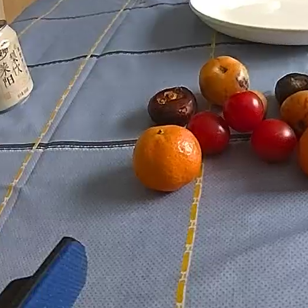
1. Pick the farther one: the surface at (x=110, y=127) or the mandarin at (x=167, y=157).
The surface at (x=110, y=127).
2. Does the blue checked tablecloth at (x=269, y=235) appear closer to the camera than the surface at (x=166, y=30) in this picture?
Yes.
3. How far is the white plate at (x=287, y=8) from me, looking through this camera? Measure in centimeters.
Approx. 45 cm.
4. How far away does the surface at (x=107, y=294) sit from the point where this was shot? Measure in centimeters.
Approx. 19 cm.
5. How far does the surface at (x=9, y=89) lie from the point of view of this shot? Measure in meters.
Approx. 0.38 m.
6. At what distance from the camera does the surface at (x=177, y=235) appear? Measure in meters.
Approx. 0.22 m.
